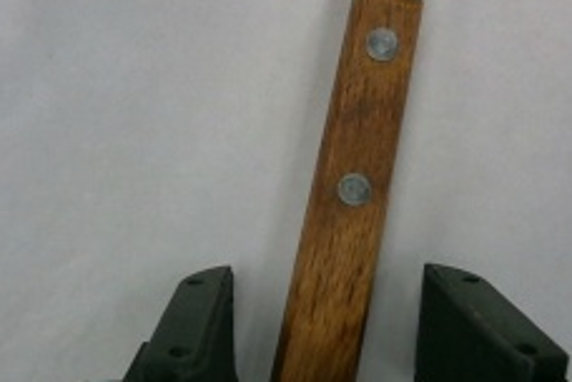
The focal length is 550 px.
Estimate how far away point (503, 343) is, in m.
0.064
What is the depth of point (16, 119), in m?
0.110
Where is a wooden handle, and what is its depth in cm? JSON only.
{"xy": [322, 332], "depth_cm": 10.0}
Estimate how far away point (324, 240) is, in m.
0.100
